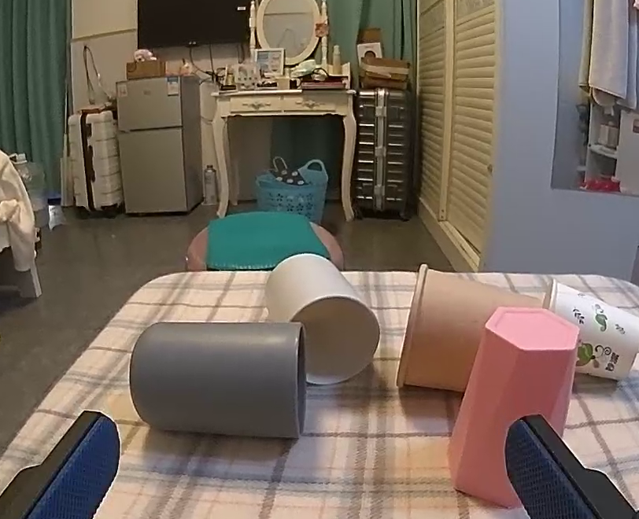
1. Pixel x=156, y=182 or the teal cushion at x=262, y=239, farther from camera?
pixel x=156, y=182
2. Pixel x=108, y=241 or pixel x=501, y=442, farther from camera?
pixel x=108, y=241
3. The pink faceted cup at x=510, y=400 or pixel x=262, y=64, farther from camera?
pixel x=262, y=64
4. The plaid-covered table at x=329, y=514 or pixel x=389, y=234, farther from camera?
pixel x=389, y=234
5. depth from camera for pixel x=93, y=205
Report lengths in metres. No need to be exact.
2.7
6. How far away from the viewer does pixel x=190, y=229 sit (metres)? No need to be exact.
2.5
